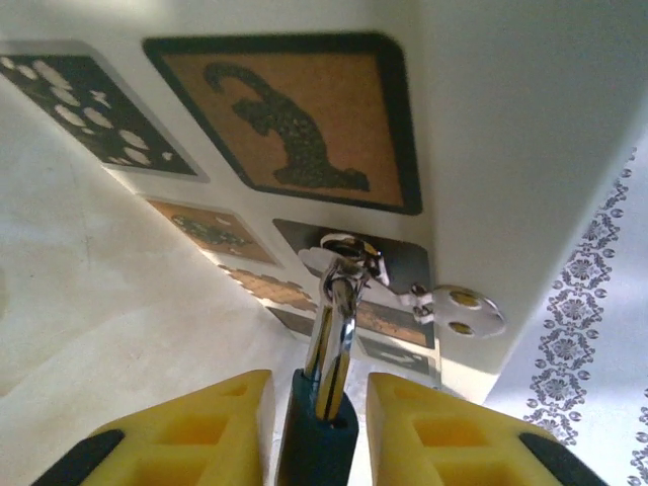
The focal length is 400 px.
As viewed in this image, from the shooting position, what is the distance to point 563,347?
0.57 m

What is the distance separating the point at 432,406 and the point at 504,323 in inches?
0.83

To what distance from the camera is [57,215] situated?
7.5 cm

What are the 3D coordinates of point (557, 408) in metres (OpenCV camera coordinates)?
(0.346, 0.234, 0.569)

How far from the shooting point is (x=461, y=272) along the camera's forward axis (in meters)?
0.07

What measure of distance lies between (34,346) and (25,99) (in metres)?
0.04

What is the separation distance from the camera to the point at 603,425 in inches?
21.47

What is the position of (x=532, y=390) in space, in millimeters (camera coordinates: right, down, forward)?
(318, 213, 583)

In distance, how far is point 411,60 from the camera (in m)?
0.04

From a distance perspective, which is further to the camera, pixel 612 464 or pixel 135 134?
pixel 612 464

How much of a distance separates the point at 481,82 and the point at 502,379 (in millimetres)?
661

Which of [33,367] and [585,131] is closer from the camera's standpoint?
[585,131]

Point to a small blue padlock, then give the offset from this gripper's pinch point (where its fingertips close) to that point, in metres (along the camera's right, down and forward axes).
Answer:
(316, 443), offset (-0.001, 0.004, -0.017)

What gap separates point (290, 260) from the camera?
0.09 m

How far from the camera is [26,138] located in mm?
68

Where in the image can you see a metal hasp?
(461, 310)

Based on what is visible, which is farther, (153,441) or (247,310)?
(247,310)

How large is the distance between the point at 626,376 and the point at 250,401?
2.161 feet

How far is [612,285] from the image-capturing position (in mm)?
562
